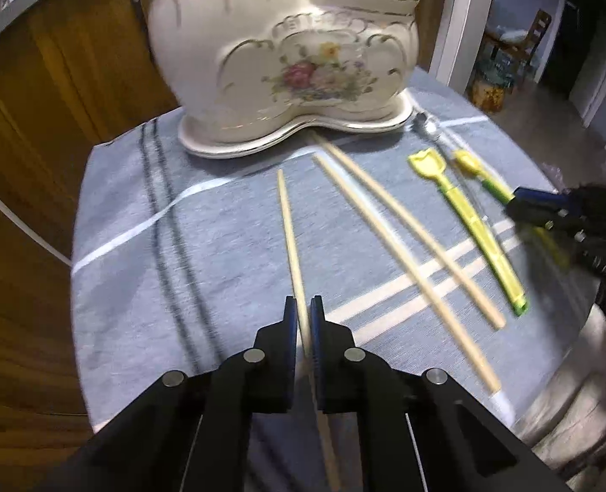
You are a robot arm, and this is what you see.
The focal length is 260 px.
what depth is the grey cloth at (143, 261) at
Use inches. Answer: The grey cloth at (143, 261) sits about 5.6 inches away.
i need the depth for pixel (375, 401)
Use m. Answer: Pixel (375, 401) sits about 0.057 metres away.
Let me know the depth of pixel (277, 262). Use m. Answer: Pixel (277, 262) sits about 0.143 metres away.
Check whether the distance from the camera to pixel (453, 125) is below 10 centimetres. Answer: no
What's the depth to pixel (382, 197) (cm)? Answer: I'd estimate 16.1 centimetres.
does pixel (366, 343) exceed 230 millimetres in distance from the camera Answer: no
